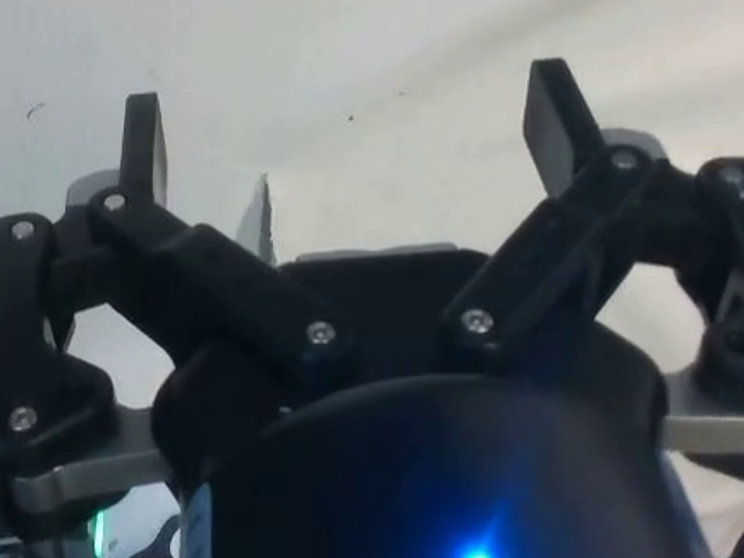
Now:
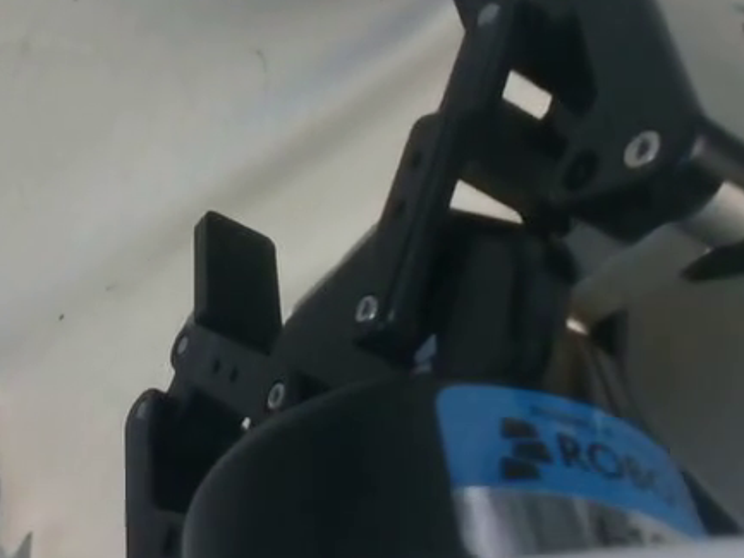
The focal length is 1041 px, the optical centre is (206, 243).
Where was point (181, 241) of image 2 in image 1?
[482, 54]
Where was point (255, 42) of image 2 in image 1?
out of view
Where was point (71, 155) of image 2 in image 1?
out of view
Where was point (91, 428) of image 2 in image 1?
[365, 226]
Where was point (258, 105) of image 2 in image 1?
out of view
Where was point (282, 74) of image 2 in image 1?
out of view
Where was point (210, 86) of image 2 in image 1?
out of view
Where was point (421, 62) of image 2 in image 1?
out of view
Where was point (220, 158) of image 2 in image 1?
out of view
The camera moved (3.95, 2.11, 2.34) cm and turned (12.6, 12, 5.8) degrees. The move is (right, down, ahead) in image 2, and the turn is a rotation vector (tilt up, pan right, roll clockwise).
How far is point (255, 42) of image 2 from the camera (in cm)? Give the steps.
In image 1: out of view, so can't triangulate
Depth by eye ~ 58.1 cm
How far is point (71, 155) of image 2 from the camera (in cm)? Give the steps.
In image 1: out of view, so can't triangulate
Depth by eye ~ 58.8 cm
